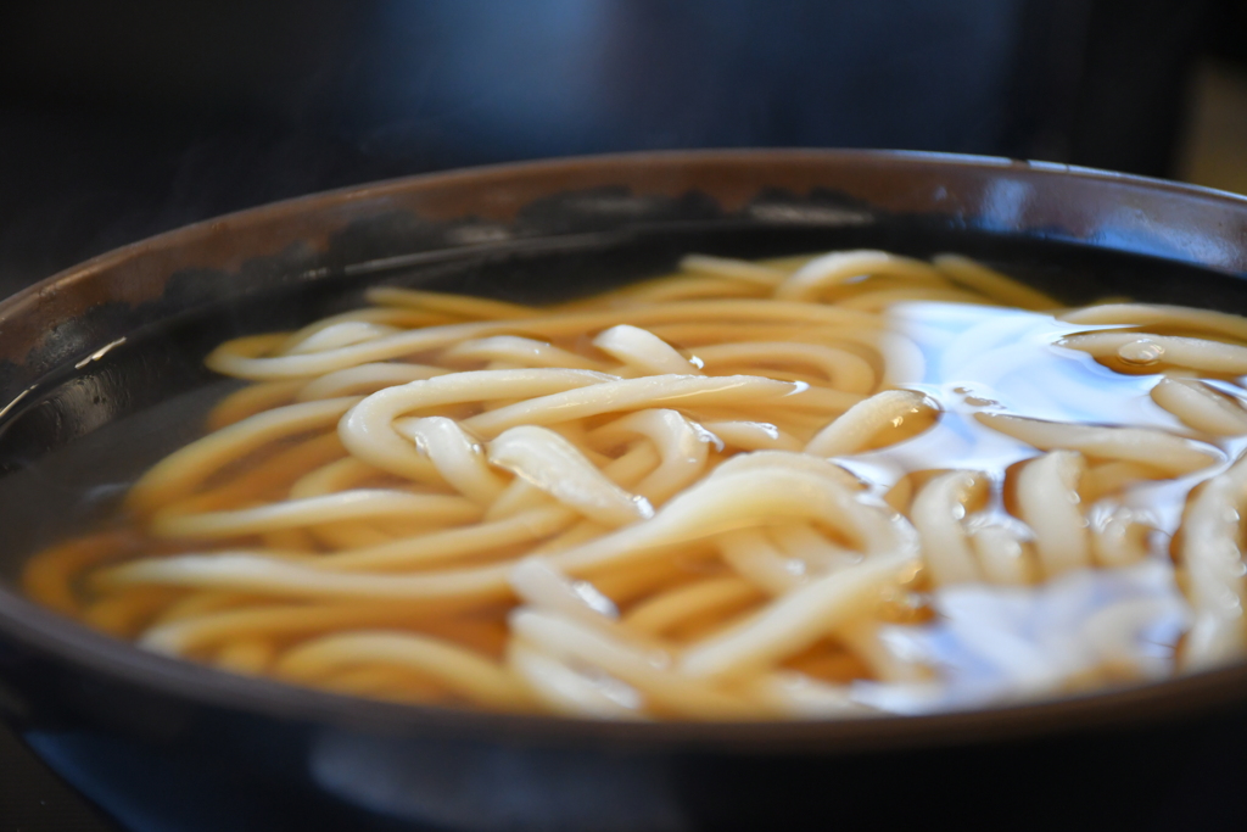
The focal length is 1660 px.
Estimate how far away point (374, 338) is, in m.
0.30
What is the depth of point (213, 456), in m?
0.26
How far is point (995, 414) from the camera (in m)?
0.26
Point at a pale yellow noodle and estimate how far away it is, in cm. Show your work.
Pixel: (1106, 440)
Endpoints: (974, 416), (1215, 461)
Size in the image = √((1215 - 974)² + (461 - 416)²) = 245 px
Real size ≈ 3.7 cm
Distance = focal length × real size / size in the image = 1660 × 3.7 / 245 = 25.1 cm
